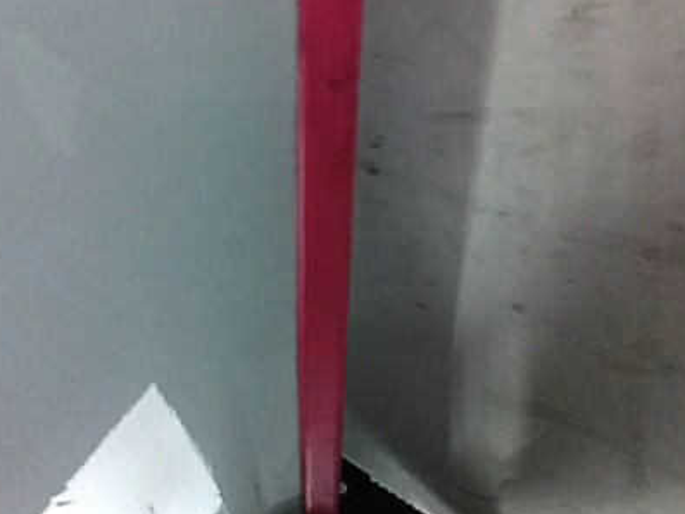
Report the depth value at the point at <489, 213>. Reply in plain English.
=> The estimated depth of the point at <489, 213> from the camera is 3.1 in.
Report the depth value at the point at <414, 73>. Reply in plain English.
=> The estimated depth of the point at <414, 73> from the camera is 3.2 in.
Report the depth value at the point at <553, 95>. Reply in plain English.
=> The estimated depth of the point at <553, 95> from the camera is 2.6 in.
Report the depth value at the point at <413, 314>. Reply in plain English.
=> The estimated depth of the point at <413, 314> from the camera is 3.9 in.
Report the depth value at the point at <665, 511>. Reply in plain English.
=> The estimated depth of the point at <665, 511> from the camera is 2.8 in.
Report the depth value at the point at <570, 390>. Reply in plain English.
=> The estimated depth of the point at <570, 390> from the camera is 3.1 in.
